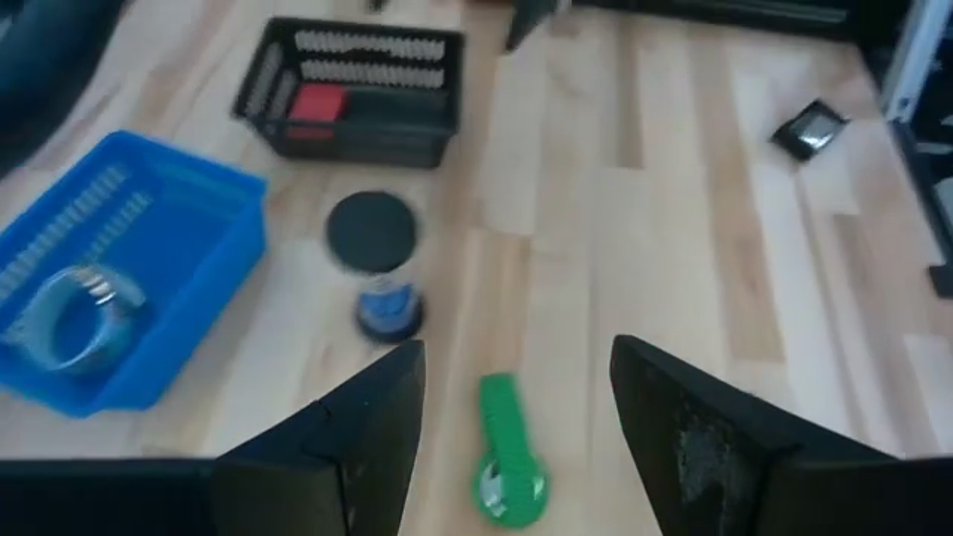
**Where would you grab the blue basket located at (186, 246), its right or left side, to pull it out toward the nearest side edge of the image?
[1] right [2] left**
2

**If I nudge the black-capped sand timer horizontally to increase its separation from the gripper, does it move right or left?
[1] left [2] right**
1

